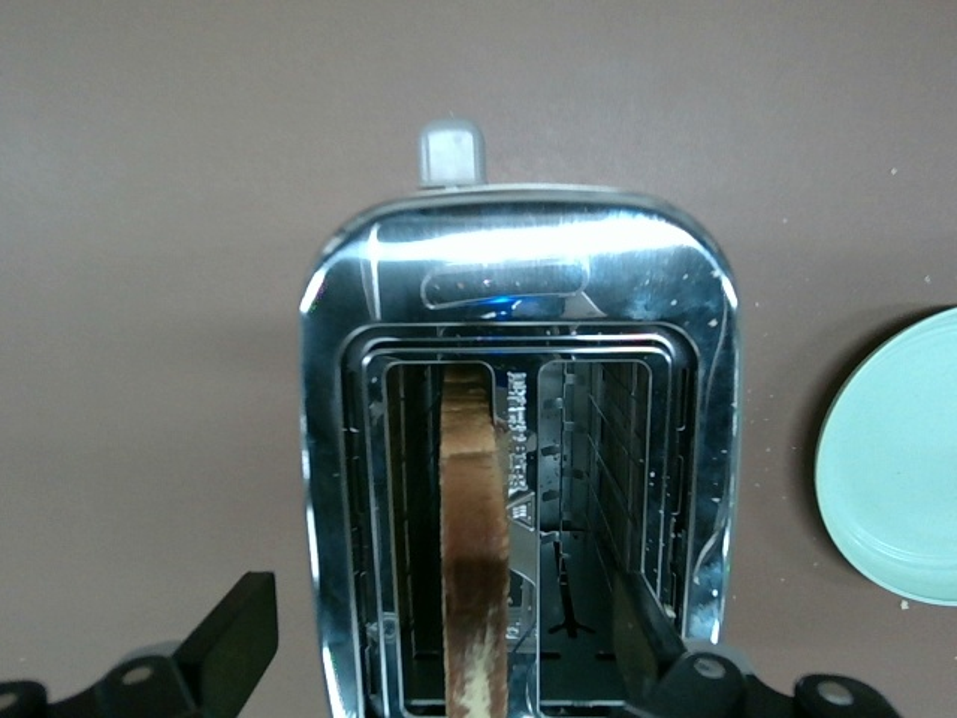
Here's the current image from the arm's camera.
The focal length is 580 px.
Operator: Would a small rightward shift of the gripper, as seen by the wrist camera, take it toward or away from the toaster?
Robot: toward
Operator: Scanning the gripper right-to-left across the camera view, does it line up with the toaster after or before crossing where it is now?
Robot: before
